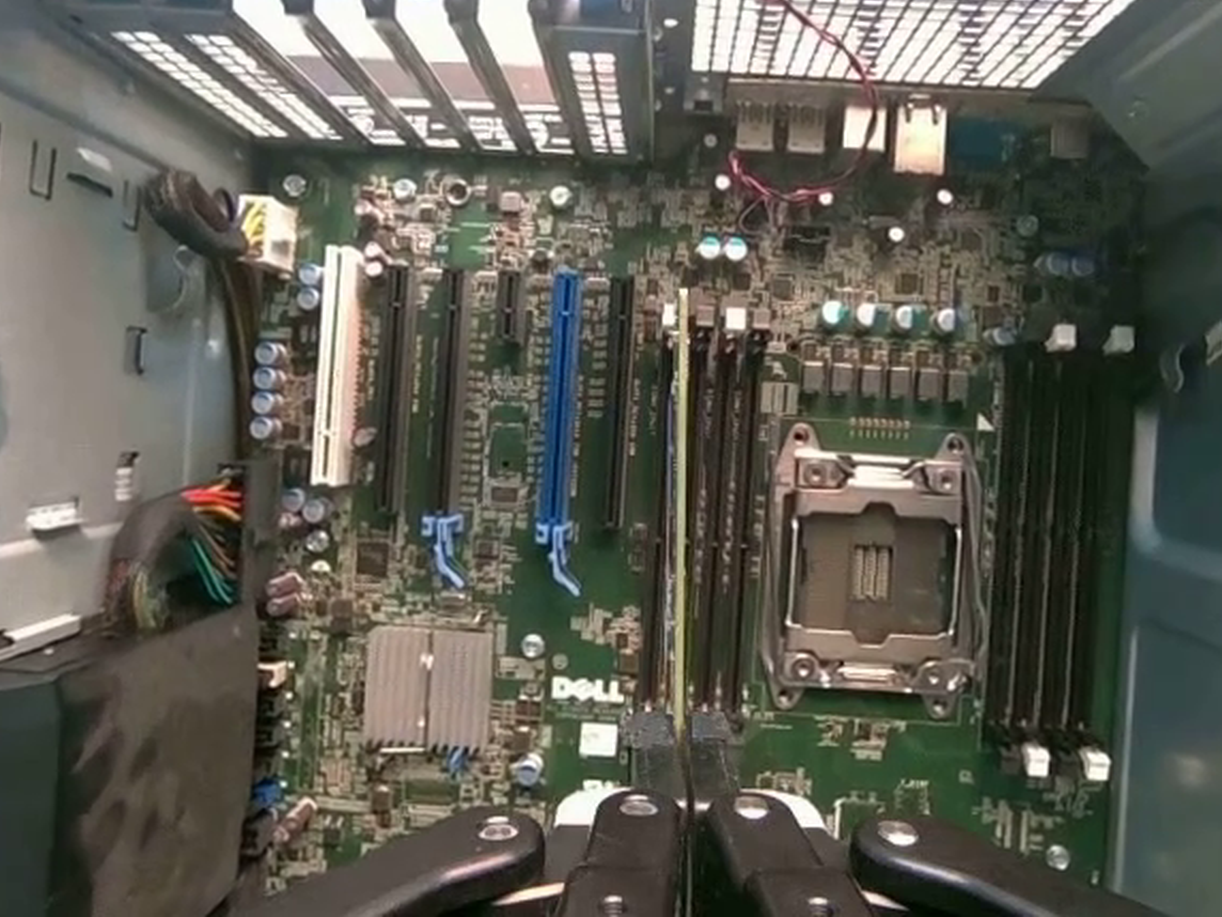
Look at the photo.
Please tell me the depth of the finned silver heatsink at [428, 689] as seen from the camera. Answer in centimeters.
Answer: 30.3 cm or so.
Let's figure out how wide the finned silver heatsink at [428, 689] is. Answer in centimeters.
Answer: I'd put it at 4.5 cm.
